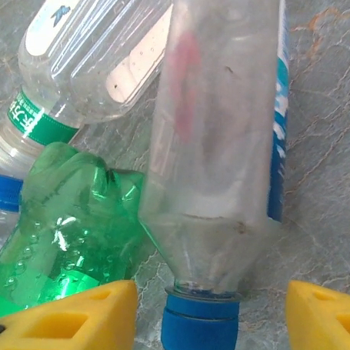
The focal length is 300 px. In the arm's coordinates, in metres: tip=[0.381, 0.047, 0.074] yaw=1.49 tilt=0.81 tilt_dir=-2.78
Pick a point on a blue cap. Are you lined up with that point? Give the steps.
Blue cap: at (200, 327)
Where the gripper would land if lowered vertically: (231, 291)
Offset right in the image ≈ -0.010 m
Offset up in the image ≈ -0.012 m
Image right, in the arm's axes = (cos(yaw), sin(yaw)) = (cos(1.49), sin(1.49)) = (0.081, 0.997)
Image up, in the arm's axes = (-sin(yaw), cos(yaw)) = (-0.997, 0.081)
Move = offset right · image right + offset up · image up = -0.010 · (0.081, 0.997) + (-0.012) · (-0.997, 0.081) = (0.011, -0.011) m
Goal = tip + move = (0.381, 0.047) + (0.011, -0.011) = (0.392, 0.036) m
Distance to move = √(0.011² + (-0.011)²) = 0.016 m
Lined up (within 0.02 m)? 0.016 < 0.02, so yes
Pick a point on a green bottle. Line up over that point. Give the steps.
Green bottle: at (61, 231)
Where the gripper would land if lowered vertically: (231, 291)
Offset right in the image ≈ -0.067 m
Offset up in the image ≈ 0.023 m
Image right, in the arm's axes = (cos(yaw), sin(yaw)) = (cos(1.49), sin(1.49)) = (0.081, 0.997)
Image up, in the arm's axes = (-sin(yaw), cos(yaw)) = (-0.997, 0.081)
Move = offset right · image right + offset up · image up = -0.067 · (0.081, 0.997) + 0.023 · (-0.997, 0.081) = (-0.028, -0.065) m
Goal = tip + move = (0.381, 0.047) + (-0.028, -0.065) = (0.353, -0.018) m
Distance to move = √((-0.028)² + (-0.065)²) = 0.071 m
Lined up before the move (within 0.02 m)? 0.071 ≥ 0.02, so no
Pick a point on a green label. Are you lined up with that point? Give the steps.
Green label: at (38, 120)
Where the gripper would land if lowered vertically: (231, 291)
Offset right in the image ≈ -0.117 m
Offset up in the image ≈ 0.090 m
Image right, in the arm's axes = (cos(yaw), sin(yaw)) = (cos(1.49), sin(1.49)) = (0.081, 0.997)
Image up, in the arm's axes = (-sin(yaw), cos(yaw)) = (-0.997, 0.081)
Move = offset right · image right + offset up · image up = -0.117 · (0.081, 0.997) + 0.090 · (-0.997, 0.081) = (-0.099, -0.109) m
Goal = tip + move = (0.381, 0.047) + (-0.099, -0.109) = (0.282, -0.062) m
Distance to move = √((-0.099)² + (-0.109)²) = 0.147 m
Lined up (within 0.02 m)? 0.147 ≥ 0.02, so no
